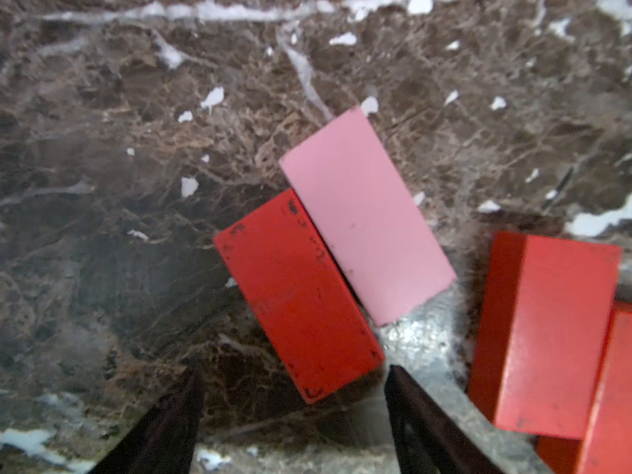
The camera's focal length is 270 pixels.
**Question:** How much higher or lower than the tool line is the pale pink block at (342, 175), as seen by the wrist camera?
**Answer:** Up 2.6 inches

**Question:** Measure the sideways offset of the pale pink block at (342, 175) from the jaws.
**Answer:** Right 0.6 inches

**Question:** Which way and how far, horizontally and vertically, to line the fingers up with the red block at (271, 247)?
**Answer:** Left 0.3 inches; up 1.8 inches

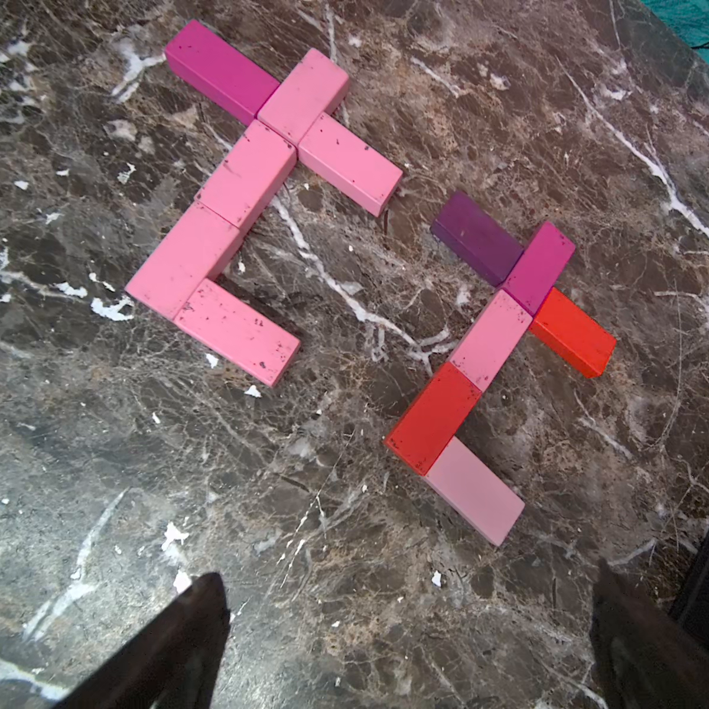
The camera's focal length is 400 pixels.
**Question:** How much higher or lower than the tool line is the magenta block at (539, 267), as seen by the wrist camera?
**Answer:** Up 0.8 inches

**Question:** Measure the sideways offset of the magenta block at (539, 267) from the jaws.
**Answer:** Right 3.5 inches

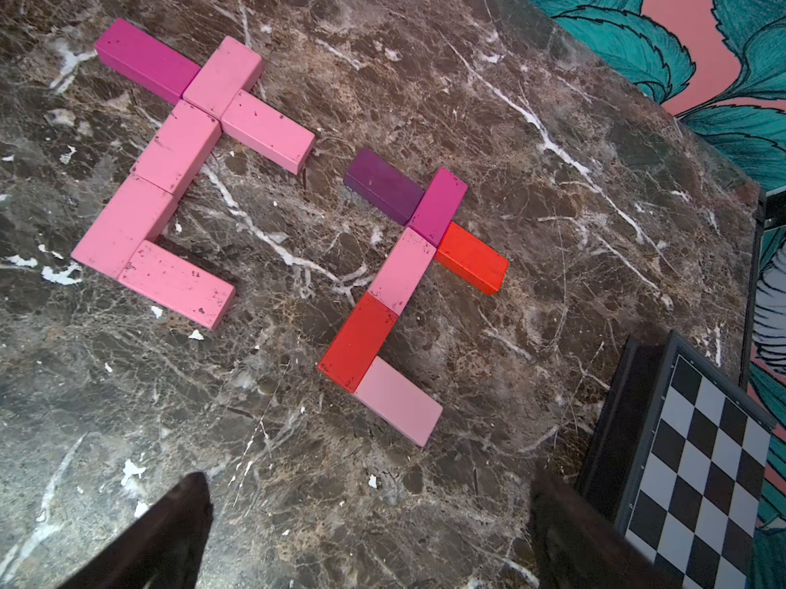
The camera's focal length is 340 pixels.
**Question:** How much higher or lower than the tool line is the magenta block at (133, 54), as seen by the wrist camera?
**Answer:** Up 4.7 inches

**Question:** Measure the sideways offset of the red foot block at (360, 339) from the jaws.
**Answer:** Left 0.3 inches

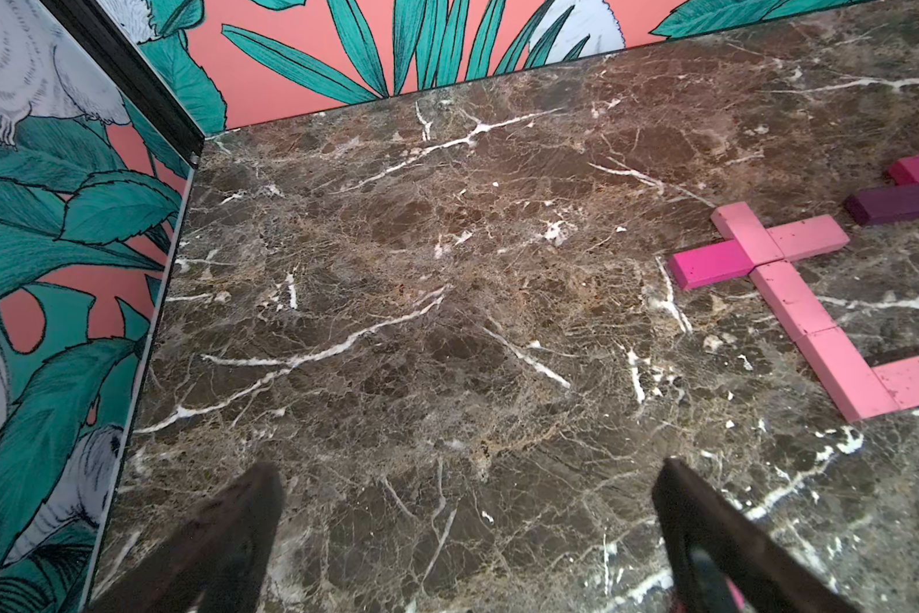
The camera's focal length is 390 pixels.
**Question:** Measure the sideways offset of the magenta block at (720, 262) from the jaws.
**Answer:** Right 8.7 inches

